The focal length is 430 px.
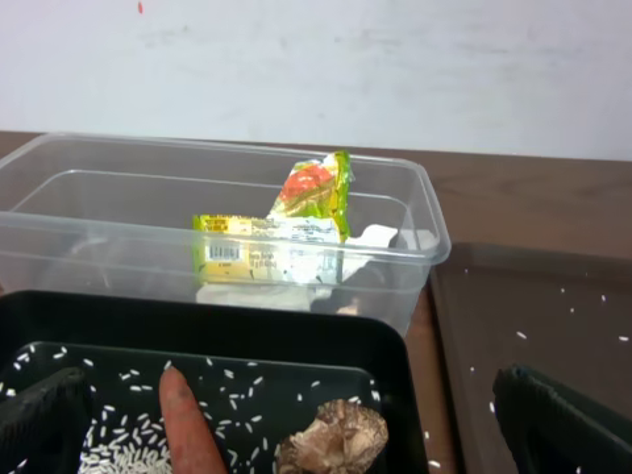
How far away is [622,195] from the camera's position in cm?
56.2

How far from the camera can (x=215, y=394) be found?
0.877ft

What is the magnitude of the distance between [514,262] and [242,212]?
0.26 metres

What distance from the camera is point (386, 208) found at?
1.192 ft

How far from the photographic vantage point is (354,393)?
28.0 cm

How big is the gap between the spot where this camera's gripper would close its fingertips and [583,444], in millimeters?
54

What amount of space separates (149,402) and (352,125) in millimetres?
455

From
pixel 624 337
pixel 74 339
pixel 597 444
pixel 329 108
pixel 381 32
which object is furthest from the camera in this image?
pixel 329 108

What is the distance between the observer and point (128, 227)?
24.9 centimetres

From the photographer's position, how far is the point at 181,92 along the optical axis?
567mm

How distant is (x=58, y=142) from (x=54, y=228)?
13.0cm

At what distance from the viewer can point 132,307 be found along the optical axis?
0.28m

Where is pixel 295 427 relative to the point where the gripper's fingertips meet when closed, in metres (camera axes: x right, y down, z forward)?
(-0.007, 0.080, 0.159)

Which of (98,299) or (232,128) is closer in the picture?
(98,299)

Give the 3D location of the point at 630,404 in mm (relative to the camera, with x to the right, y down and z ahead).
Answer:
(209, 112, 292)

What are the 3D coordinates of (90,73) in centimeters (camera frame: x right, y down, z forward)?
(-29.9, -21.6, 54.9)

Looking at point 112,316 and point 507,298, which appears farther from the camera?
point 507,298

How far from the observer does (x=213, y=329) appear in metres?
0.28

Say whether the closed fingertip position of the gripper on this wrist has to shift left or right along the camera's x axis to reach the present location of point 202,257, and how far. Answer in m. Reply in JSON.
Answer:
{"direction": "left", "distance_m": 0.065}

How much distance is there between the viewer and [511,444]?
3.64 inches

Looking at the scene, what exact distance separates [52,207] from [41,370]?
14.2 centimetres

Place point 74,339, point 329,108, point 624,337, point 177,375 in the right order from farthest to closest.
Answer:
point 329,108
point 624,337
point 74,339
point 177,375

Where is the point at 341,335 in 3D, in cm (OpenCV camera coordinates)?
(1.6, 6.4, 28.3)

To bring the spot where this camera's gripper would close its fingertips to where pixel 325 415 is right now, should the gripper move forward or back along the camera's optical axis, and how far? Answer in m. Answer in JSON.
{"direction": "forward", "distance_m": 0.143}

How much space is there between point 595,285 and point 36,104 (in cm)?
70.1

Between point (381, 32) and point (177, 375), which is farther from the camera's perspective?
point (381, 32)

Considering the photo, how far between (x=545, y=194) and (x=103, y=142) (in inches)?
19.92
